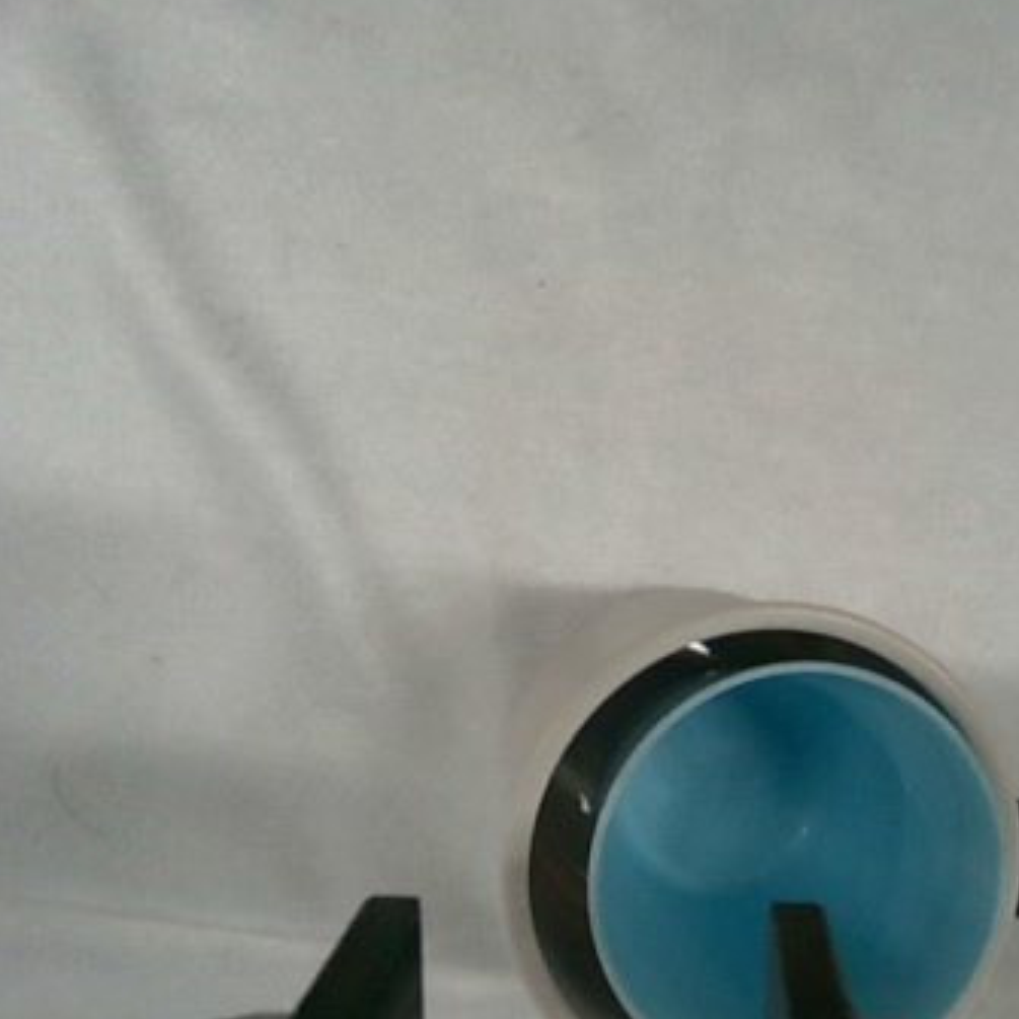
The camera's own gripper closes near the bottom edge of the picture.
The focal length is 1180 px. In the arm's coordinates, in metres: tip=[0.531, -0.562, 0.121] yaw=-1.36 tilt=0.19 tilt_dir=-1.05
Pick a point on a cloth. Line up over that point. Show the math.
Cloth: pixel (281, 253)
Spot straight below the gripper: (567, 905)
Offset right in the picture ≈ -0.055 m
Offset up in the picture ≈ 0.128 m
Picture right, in the arm's axes = (cos(yaw), sin(yaw)) = (cos(-1.36), sin(-1.36)) = (0.209, -0.978)
Picture up, in the arm's axes = (-sin(yaw), cos(yaw)) = (0.978, 0.209)
Move = offset right × picture right + offset up × picture up = -0.055 × (0.209, -0.978) + 0.128 × (0.978, 0.209) = (0.114, 0.081) m
New position = tip + move = (0.531, -0.562) + (0.114, 0.081) = (0.645, -0.481) m
Length of the move = √(0.114² + 0.081²) = 0.140 m
Lined up before moving (within 0.02 m)? 0.140 ≥ 0.02, so no
